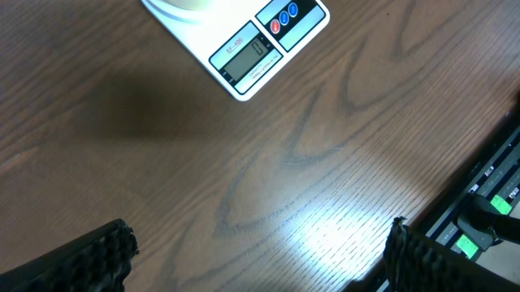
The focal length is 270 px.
how far to the scale @ (244,36) from gripper tips in each direction
Answer in a sentence.
Answer: It needs 1.9 centimetres left, 5.3 centimetres up and 25.0 centimetres forward.
